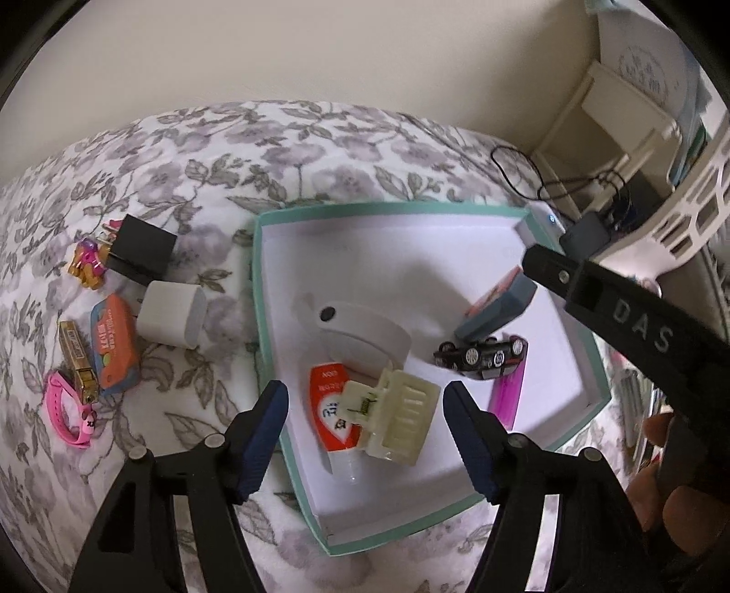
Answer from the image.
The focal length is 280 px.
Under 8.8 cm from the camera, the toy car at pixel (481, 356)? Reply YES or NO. NO
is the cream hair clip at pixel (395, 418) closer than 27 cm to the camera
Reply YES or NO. YES
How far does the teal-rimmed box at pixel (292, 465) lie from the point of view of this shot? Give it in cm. 13.1
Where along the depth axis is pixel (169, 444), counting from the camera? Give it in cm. 13.7
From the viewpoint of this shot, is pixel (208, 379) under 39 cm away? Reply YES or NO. YES
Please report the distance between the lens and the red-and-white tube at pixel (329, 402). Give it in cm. 15.3
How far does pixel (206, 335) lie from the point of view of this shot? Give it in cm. 17.3
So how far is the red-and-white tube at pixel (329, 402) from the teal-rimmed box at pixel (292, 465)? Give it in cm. 4.2
